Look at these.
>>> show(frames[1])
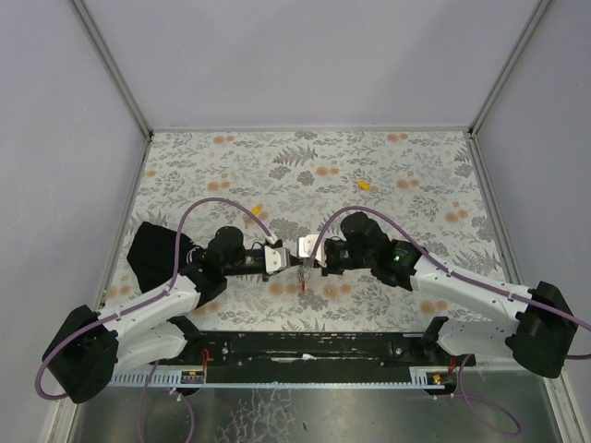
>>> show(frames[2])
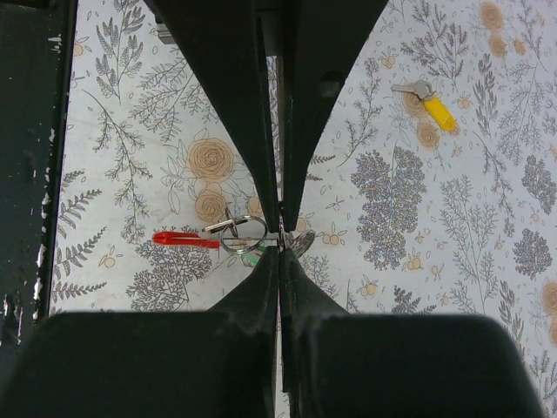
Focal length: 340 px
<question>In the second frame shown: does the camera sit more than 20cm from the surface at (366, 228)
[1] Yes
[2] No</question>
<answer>1</answer>
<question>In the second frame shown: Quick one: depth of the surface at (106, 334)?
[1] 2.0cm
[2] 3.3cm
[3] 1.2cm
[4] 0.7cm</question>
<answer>2</answer>
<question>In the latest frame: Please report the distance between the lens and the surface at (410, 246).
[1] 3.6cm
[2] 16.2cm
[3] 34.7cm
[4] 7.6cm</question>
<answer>3</answer>
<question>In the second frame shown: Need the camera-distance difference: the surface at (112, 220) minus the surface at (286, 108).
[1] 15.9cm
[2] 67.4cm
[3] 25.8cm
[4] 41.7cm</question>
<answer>1</answer>
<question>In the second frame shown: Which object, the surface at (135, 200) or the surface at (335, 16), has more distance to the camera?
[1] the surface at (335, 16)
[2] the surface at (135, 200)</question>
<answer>2</answer>
